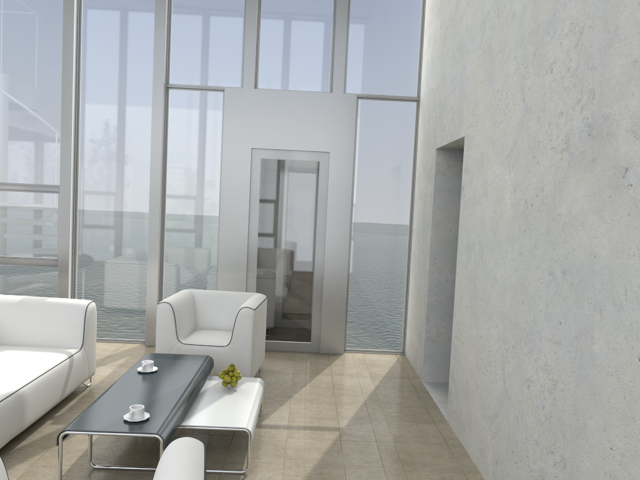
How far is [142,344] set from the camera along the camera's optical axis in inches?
230

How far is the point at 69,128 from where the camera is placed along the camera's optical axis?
5.63 metres

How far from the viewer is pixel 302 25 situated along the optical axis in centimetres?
572

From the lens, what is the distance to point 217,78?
18.8 ft

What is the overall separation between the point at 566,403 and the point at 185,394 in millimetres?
2115

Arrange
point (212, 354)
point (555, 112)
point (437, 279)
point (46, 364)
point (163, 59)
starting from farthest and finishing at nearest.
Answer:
point (163, 59), point (437, 279), point (212, 354), point (46, 364), point (555, 112)

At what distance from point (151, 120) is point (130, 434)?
12.2 feet

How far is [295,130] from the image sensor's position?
567cm

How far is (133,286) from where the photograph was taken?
5857 mm

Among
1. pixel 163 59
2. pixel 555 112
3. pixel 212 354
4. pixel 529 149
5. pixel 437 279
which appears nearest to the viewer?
pixel 555 112

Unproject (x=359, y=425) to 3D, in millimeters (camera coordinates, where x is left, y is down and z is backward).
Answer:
(-279, 1322, -3955)

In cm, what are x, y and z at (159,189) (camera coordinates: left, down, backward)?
(165, -52, -568)

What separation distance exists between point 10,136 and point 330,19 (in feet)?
11.5

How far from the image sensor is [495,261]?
127 inches

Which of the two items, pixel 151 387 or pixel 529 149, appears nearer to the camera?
pixel 529 149

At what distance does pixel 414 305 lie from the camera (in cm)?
556

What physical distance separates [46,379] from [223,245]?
238 cm

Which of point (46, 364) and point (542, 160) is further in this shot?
point (46, 364)

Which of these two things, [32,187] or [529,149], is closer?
[529,149]

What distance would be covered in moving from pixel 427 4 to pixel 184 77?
2585mm

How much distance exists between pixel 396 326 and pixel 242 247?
184cm

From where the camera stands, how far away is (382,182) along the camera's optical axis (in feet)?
19.2

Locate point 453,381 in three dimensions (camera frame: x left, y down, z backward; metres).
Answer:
(-0.96, 1.02, -4.00)
